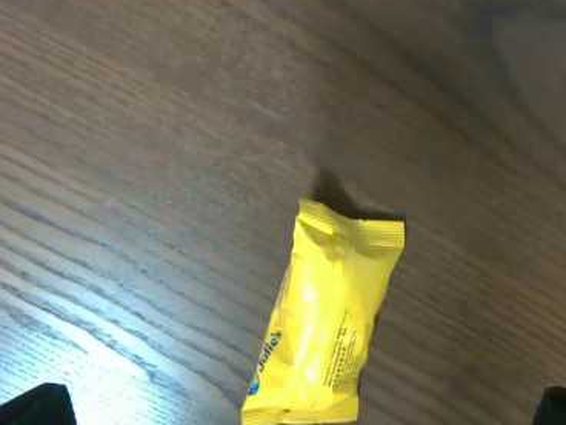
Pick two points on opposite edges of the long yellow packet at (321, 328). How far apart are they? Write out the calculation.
Physical span ≈ 11.4 cm
Endpoints: (296, 424), (351, 219)
Span in the image = √((351 − 296)² + (424 − 219)²) = 212 px
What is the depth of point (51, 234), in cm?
25.4
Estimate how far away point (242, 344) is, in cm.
27.0
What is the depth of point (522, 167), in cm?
27.5
